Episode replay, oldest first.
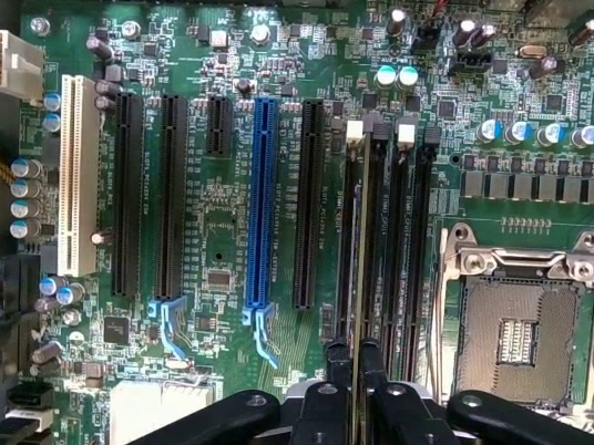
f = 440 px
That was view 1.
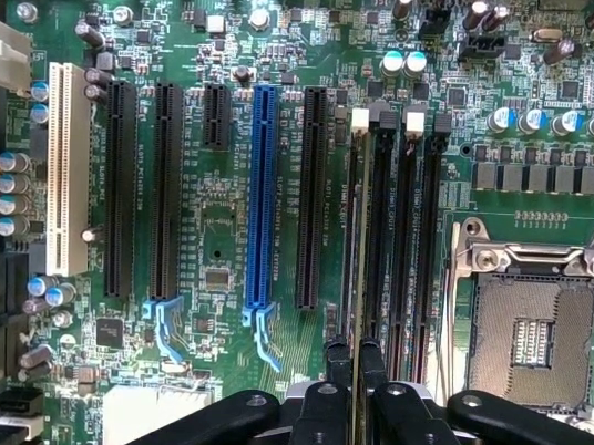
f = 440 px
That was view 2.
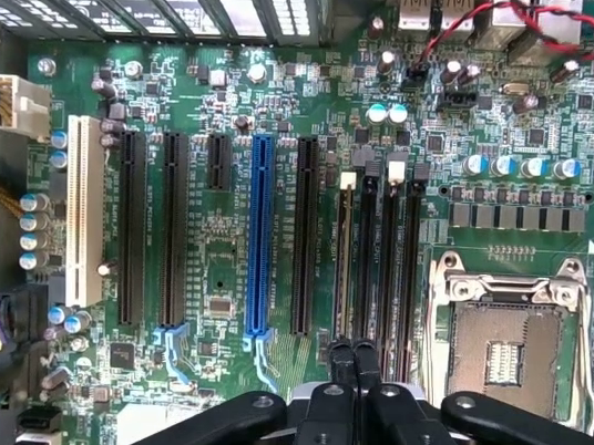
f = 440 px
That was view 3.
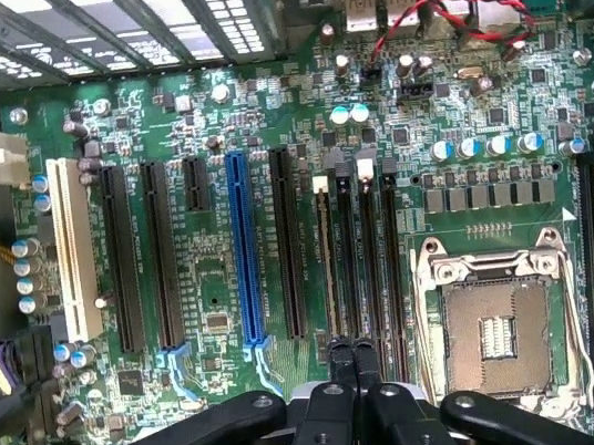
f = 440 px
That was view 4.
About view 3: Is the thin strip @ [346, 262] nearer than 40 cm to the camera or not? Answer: Yes.
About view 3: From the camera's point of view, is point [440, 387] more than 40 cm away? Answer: No.
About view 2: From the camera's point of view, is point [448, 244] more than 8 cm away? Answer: Yes.
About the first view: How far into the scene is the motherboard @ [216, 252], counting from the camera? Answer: 20.0 cm, roughly.
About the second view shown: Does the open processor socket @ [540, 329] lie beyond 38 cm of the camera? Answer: No.
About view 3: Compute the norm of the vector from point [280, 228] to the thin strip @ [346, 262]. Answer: Looks like 3.4 cm.
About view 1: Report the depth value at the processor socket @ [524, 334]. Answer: 18.7 cm from the camera.
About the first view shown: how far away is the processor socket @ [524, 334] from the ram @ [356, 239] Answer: Roughly 8.6 cm.
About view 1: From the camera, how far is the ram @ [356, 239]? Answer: Close to 19.1 cm.
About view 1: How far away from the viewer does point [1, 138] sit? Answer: About 20.3 cm from the camera.
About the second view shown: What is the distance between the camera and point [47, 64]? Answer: 19.3 cm or so.
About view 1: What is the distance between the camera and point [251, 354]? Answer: Around 20.0 cm.
